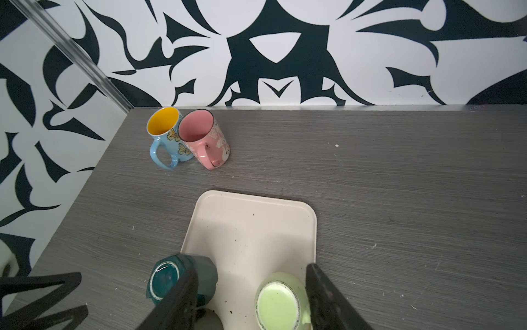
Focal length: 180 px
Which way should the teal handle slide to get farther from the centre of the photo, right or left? left
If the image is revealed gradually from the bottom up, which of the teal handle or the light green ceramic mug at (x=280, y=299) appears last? the teal handle
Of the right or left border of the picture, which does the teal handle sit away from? right
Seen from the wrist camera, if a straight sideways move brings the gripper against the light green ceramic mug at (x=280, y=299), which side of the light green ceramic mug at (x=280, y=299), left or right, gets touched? left
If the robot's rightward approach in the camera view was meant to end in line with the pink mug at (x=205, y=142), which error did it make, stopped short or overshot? overshot
